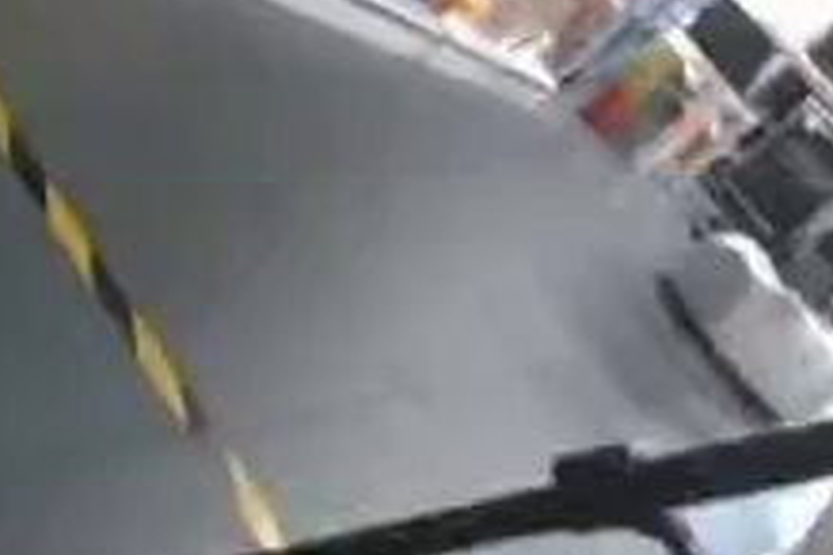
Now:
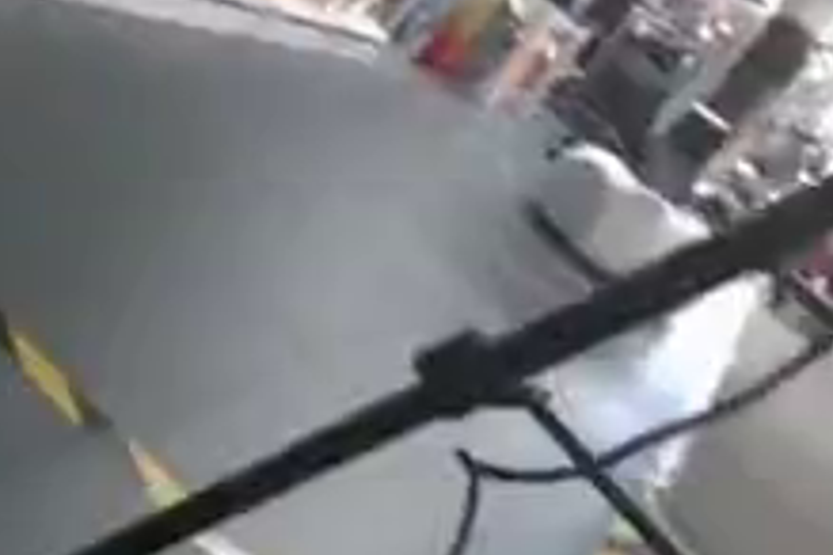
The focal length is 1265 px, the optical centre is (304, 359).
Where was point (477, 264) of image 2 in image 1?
[596, 327]
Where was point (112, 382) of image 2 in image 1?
[219, 385]
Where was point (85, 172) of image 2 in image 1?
[233, 169]
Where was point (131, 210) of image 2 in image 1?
[270, 215]
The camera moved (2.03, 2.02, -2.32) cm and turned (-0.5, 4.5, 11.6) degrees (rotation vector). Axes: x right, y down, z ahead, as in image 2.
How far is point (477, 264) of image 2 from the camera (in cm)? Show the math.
In image 1: (596, 327)
Lens distortion: small
Without the rotation = (596, 327) rotated by (0.5, -4.5, -11.6) degrees = (481, 269)
Disparity in y = 269 − 264 = 5 px, too small to triangulate
Depth by eye ≈ 301.3 cm
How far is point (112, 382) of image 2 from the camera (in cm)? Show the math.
In image 1: (219, 385)
Lens distortion: small
Without the rotation = (219, 385) rotated by (0.5, -4.5, -11.6) degrees = (125, 401)
Disparity in y = 401 − 382 = 19 px
Pixels from centre = 401 − 359 = 42 px
Depth = (focal length × move down − pixels from centre × move ahead) / disparity = (1265 × 2.02 − 42 × (-2.32)) / 19 = (2555.3 − (-97.44)) / 19 = 2652.74 / 19 = 139.6 cm
